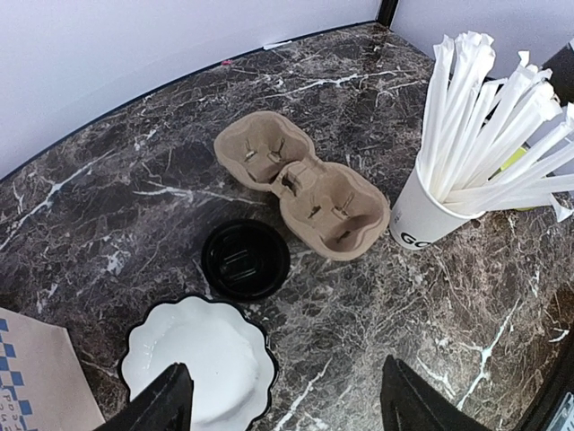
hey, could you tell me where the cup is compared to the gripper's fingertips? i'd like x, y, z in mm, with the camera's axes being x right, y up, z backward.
(139, 50, -192)
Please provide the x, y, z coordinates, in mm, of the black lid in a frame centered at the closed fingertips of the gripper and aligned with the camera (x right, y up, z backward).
(-37, 9, -226)
